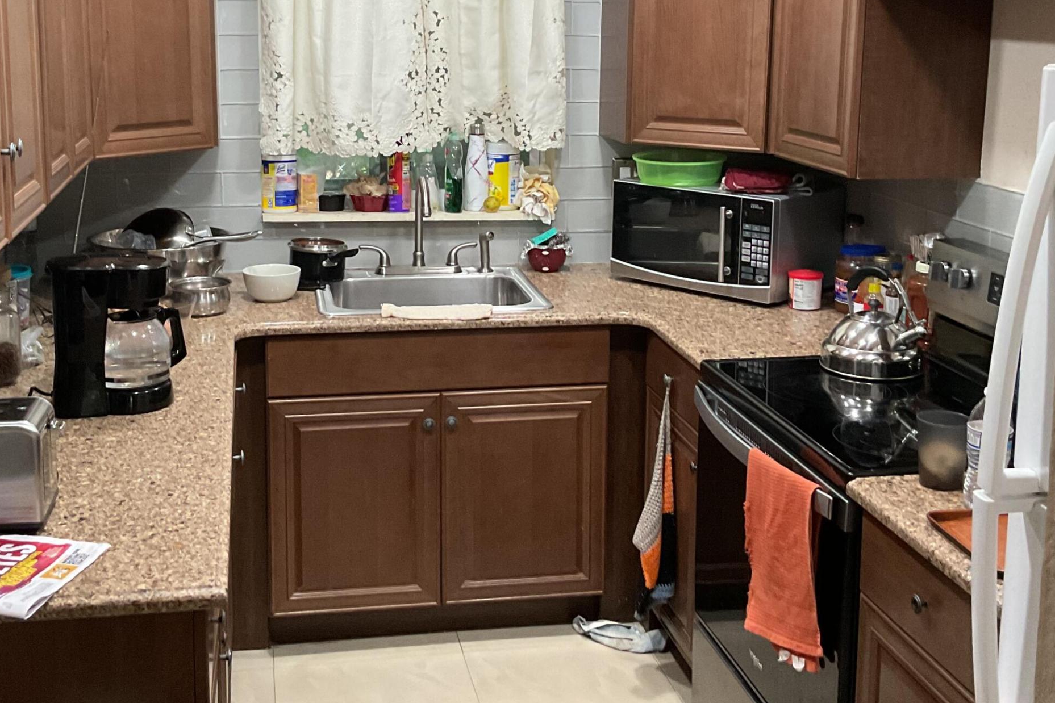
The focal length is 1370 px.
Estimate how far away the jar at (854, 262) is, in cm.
361.6
